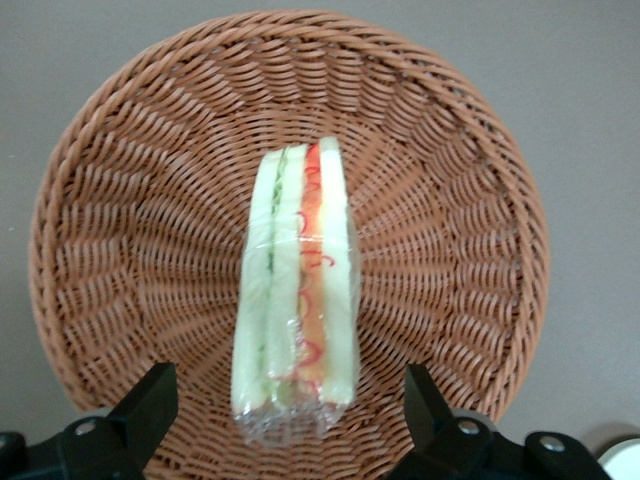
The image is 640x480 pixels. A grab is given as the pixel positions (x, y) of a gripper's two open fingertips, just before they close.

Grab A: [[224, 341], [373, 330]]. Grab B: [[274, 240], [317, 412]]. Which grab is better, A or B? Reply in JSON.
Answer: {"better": "A", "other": "slips"}

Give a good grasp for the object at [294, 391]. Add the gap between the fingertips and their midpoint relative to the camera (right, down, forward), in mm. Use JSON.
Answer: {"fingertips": [[207, 344], [388, 313]], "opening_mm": 82, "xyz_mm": [-12, 38, 173]}

